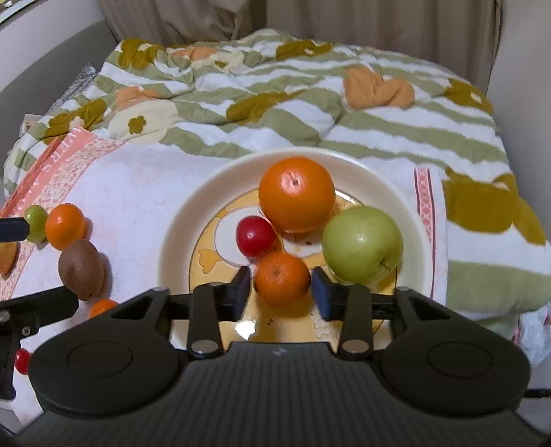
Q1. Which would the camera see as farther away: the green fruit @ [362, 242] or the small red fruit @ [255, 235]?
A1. The small red fruit

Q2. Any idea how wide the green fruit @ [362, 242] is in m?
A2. 0.051 m

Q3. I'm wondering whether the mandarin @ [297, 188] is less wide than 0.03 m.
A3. No

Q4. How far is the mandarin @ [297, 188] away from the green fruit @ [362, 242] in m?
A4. 0.060 m

